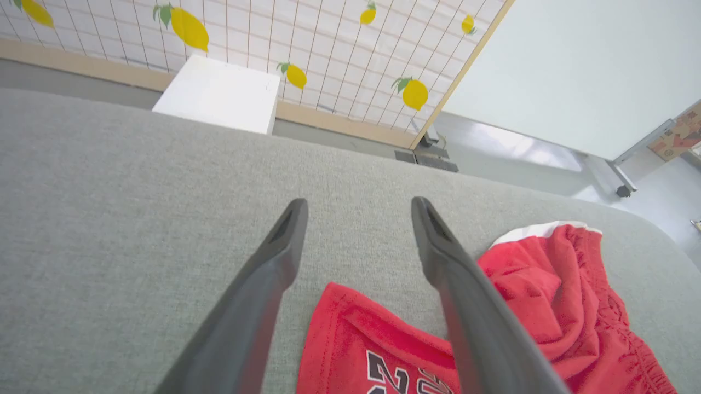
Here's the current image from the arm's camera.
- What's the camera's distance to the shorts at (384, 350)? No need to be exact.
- 16 cm
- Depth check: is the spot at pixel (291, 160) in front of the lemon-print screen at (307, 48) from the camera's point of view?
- yes
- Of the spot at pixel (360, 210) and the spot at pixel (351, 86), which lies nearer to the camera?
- the spot at pixel (360, 210)
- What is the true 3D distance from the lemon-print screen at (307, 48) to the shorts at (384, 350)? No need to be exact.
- 67 cm
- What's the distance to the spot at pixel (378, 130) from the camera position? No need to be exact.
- 86 cm
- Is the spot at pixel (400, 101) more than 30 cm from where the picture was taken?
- yes
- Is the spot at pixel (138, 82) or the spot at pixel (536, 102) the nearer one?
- the spot at pixel (138, 82)
